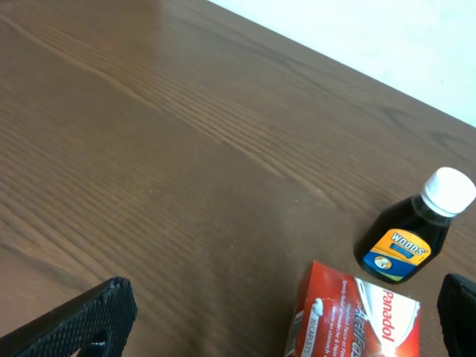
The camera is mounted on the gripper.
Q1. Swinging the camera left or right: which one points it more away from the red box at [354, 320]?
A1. left

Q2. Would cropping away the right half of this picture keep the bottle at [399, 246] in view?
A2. no

